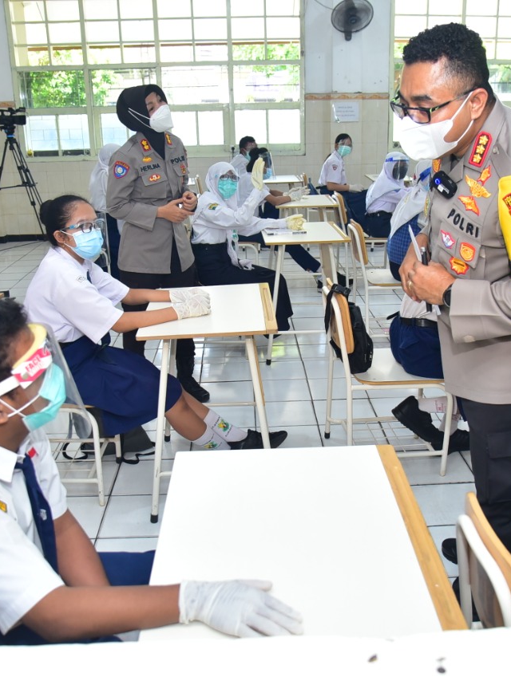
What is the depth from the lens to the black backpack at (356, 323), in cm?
256.6
